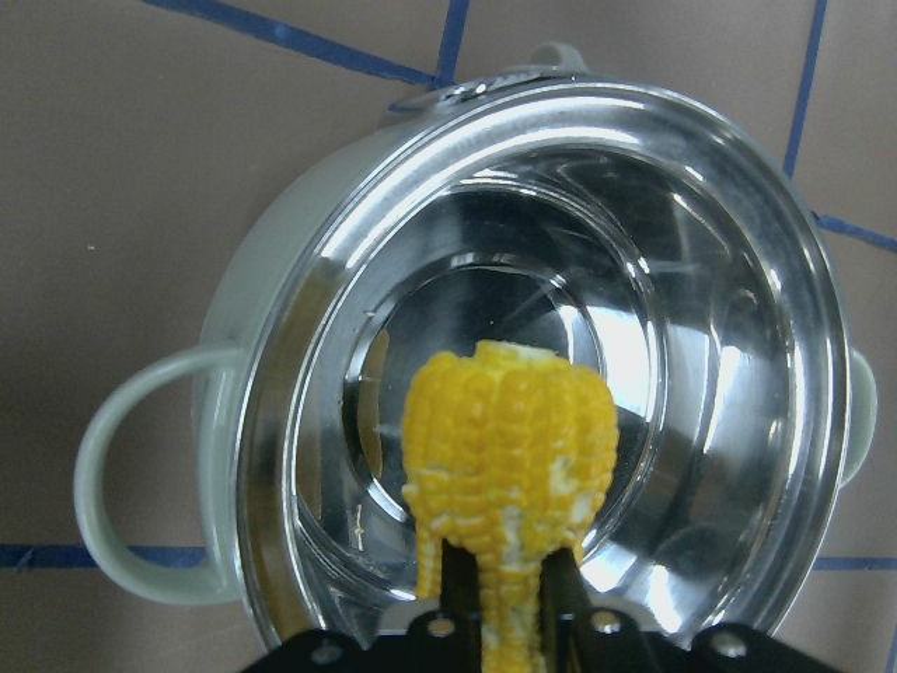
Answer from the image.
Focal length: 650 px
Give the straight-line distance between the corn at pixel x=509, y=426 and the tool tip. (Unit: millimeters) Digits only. 41
